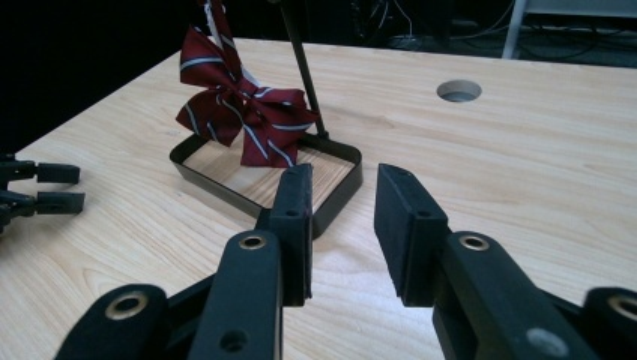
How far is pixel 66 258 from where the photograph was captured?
0.32 metres

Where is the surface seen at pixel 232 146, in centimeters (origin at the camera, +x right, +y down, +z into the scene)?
(-9.9, -3.9, 37.6)

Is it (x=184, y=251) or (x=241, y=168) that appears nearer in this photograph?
(x=184, y=251)

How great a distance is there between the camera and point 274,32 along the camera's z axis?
159.7cm

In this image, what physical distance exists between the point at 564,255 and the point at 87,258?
40.4cm

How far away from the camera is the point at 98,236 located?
1.088 ft

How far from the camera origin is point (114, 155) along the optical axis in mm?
433

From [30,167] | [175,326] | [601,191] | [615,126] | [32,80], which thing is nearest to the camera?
[175,326]

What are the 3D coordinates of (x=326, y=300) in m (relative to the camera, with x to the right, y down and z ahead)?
(0.006, 0.088, 0.238)

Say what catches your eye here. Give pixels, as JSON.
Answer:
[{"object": "bow tie", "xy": [239, 105]}]

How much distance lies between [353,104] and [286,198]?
0.34 metres

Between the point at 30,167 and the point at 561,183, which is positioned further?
the point at 30,167

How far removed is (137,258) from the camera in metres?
0.30

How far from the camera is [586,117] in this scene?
0.32m

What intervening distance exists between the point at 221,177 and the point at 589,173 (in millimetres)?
336

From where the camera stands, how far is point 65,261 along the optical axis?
0.32m

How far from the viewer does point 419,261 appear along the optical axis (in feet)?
0.26

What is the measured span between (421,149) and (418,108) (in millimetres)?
71
